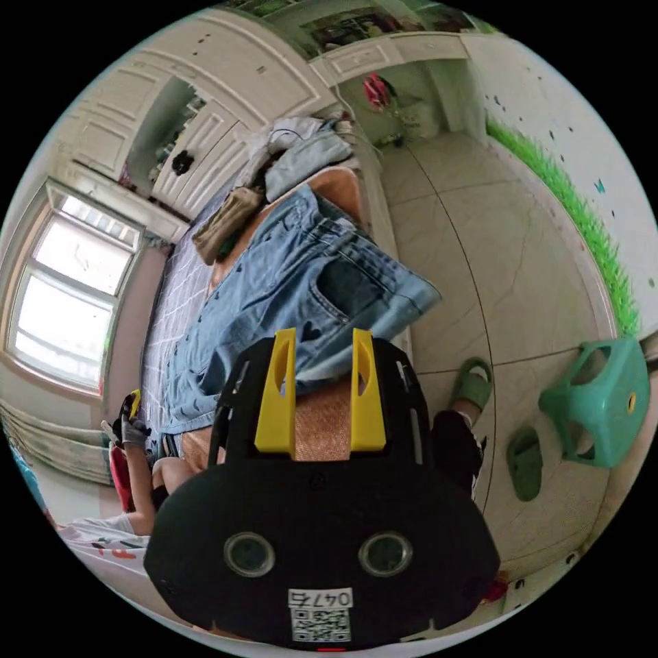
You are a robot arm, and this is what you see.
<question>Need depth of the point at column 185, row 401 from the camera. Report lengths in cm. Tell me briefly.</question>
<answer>Measured from the camera, the point at column 185, row 401 is 59 centimeters away.</answer>
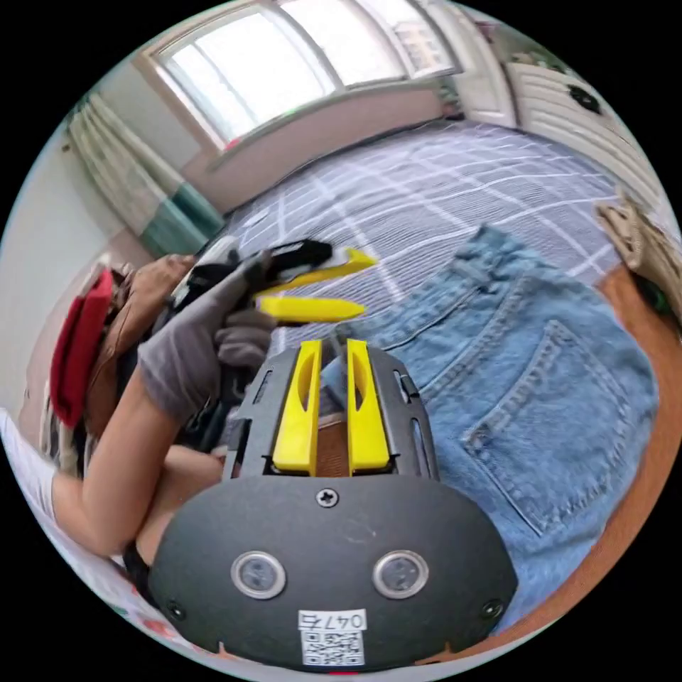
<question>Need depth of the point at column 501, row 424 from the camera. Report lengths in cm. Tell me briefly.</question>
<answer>Measured from the camera, the point at column 501, row 424 is 19 centimeters away.</answer>
